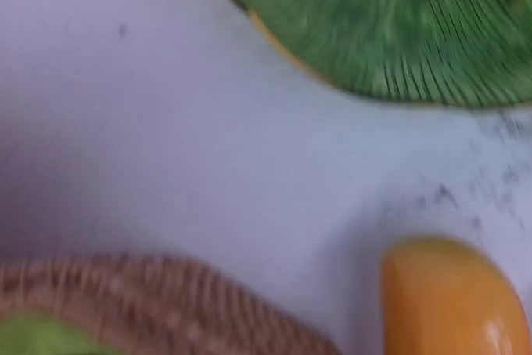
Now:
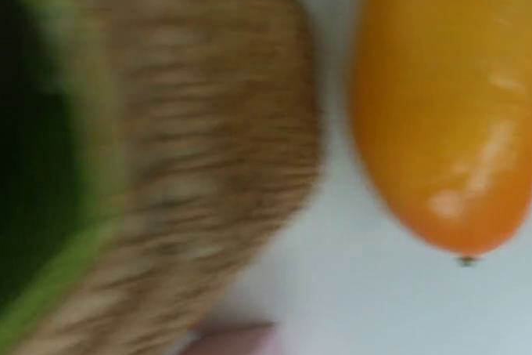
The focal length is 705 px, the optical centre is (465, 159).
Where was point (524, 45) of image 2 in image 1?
[511, 348]
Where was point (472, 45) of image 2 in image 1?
out of view
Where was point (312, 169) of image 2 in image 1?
out of view
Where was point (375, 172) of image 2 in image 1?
out of view
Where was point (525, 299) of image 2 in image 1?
out of view
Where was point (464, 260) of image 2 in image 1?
out of view
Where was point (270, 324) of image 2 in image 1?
out of view
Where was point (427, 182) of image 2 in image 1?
out of view
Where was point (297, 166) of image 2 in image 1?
out of view
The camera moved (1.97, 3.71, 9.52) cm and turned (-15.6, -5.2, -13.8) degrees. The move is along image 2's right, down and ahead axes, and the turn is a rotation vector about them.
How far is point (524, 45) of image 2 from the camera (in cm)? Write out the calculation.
Same point in image 1: (511, 348)
Lens distortion: small
With the camera's turn undone = (511, 348) rotated by (15.6, 5.2, 13.8) degrees = (550, 167)
Parallax in y = 167 − 45 = 122 px
Pixels from centre = 167 − 159 = 8 px
Depth = (focal length × move down − pixels from centre × move ahead) / parallax = (705 × 3.71 − 8 × 9.52) / 122 = (2615.55 − 76.16) / 122 = 2539.39 / 122 = 20.8 cm
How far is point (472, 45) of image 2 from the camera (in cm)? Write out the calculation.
Same point in image 1: out of view, so can't triangulate
Depth by eye ≈ 20.8 cm
